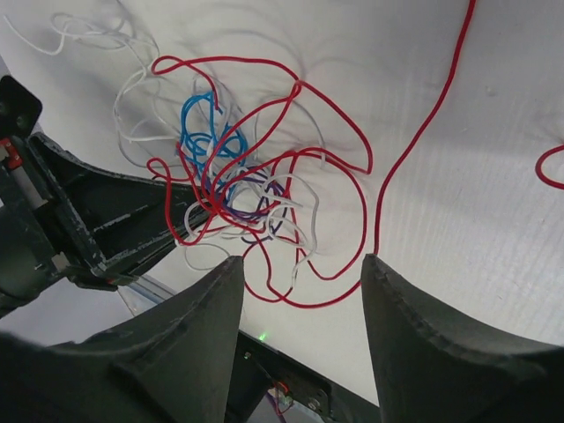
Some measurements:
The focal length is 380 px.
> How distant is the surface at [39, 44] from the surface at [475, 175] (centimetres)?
About 33.9 cm, straight-line.
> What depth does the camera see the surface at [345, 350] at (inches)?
Estimated at 12.5 in.
